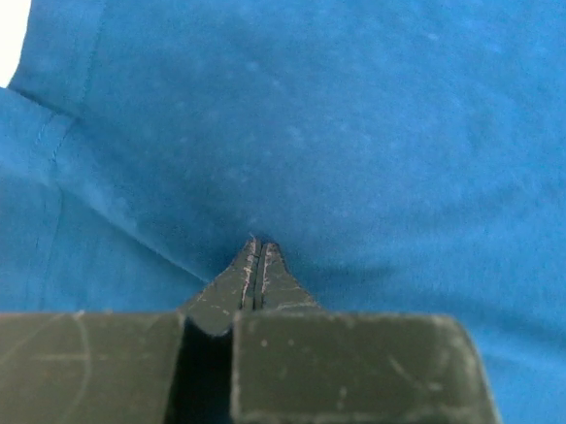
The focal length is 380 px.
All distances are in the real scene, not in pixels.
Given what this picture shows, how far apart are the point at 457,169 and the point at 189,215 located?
0.095 metres

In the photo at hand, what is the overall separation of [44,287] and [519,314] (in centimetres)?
18.3

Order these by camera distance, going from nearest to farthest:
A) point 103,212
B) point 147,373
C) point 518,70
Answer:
point 147,373
point 518,70
point 103,212

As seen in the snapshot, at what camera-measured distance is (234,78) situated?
0.130 m

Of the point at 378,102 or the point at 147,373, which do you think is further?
the point at 378,102

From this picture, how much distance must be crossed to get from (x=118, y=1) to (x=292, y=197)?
89 millimetres

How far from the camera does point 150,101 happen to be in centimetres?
13.4

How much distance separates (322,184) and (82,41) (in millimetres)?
98

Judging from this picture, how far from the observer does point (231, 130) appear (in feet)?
0.436

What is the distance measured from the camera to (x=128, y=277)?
0.151m

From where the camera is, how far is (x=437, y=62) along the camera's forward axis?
12.4cm

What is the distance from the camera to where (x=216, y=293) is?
0.092 meters

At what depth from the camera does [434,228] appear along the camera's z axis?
131 mm

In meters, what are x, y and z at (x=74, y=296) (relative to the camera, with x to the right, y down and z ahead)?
(-0.086, 0.035, 0.154)

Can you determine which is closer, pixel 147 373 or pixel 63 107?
pixel 147 373

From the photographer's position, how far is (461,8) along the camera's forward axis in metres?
0.120

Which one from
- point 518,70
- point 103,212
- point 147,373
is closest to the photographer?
point 147,373

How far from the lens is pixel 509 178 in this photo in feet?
0.418

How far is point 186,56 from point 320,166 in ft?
0.196

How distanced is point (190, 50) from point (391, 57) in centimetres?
6.8

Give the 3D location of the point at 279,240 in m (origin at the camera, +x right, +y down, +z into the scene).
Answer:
(-0.001, 0.010, 0.138)

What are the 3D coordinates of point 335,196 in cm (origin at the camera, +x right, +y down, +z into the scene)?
(1.8, -0.5, 13.3)
